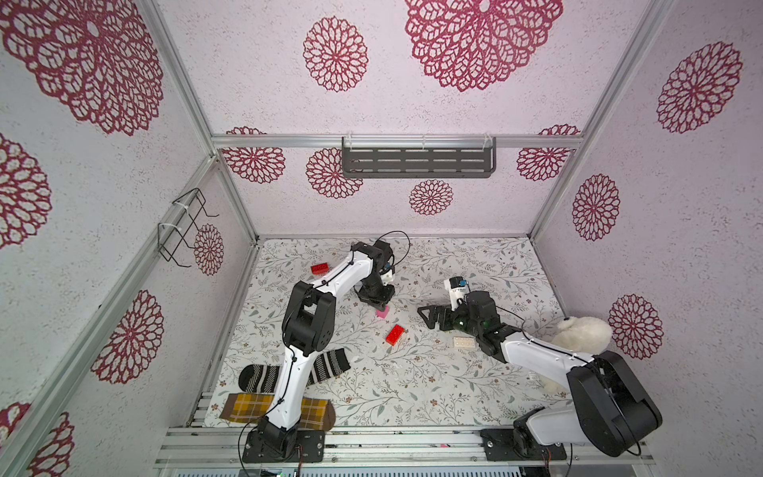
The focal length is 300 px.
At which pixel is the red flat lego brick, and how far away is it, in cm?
(397, 332), 94.6 cm
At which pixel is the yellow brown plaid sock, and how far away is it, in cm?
(316, 414), 80.4 cm
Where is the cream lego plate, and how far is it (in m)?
(457, 342), 0.924 m
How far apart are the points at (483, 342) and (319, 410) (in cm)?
47.7
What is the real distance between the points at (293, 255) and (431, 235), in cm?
58.8
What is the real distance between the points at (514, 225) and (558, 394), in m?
0.677
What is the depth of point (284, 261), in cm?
116.2
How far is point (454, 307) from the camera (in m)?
0.793
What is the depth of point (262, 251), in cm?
119.5
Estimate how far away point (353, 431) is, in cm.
78.7
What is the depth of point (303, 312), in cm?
62.9
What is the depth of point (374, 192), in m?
1.130
